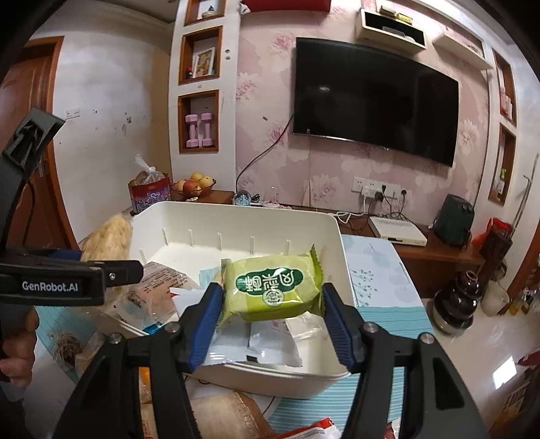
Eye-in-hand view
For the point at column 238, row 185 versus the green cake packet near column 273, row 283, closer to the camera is the green cake packet near column 273, row 283.
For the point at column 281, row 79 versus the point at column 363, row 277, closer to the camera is the point at column 363, row 277.
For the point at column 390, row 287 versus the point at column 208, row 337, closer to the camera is the point at column 208, row 337.
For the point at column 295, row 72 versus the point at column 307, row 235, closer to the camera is the point at column 307, row 235.
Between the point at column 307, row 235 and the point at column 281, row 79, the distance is 1.081 m.
